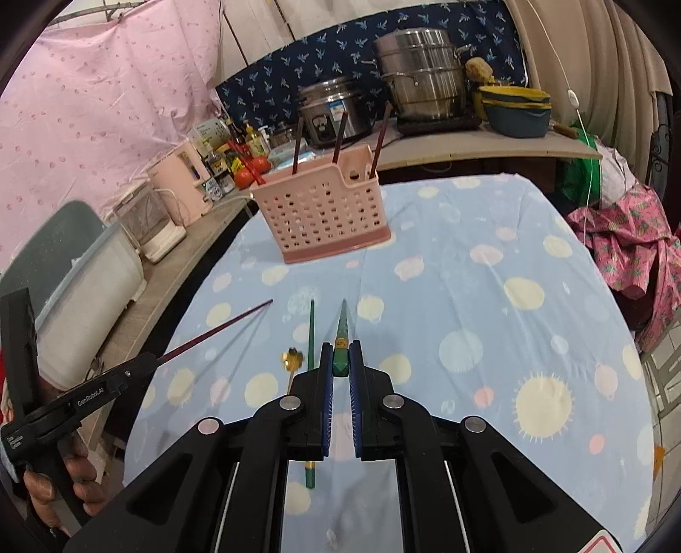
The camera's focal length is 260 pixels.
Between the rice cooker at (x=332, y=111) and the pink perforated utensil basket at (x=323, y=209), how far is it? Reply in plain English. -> In the real scene, the pink perforated utensil basket at (x=323, y=209) and the rice cooker at (x=332, y=111) are separated by 0.643 m, point to point.
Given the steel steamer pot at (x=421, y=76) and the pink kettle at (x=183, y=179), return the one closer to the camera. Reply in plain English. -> In the comparison between the steel steamer pot at (x=421, y=76) and the pink kettle at (x=183, y=179), the closer to the camera is the steel steamer pot.
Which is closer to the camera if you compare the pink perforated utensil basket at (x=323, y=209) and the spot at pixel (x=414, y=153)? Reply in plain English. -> Between the spot at pixel (x=414, y=153) and the pink perforated utensil basket at (x=323, y=209), the nearer to the camera turns out to be the pink perforated utensil basket at (x=323, y=209).
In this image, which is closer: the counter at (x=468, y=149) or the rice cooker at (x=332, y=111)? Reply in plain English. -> Checking the counter at (x=468, y=149) against the rice cooker at (x=332, y=111), the one with less depth is the counter.
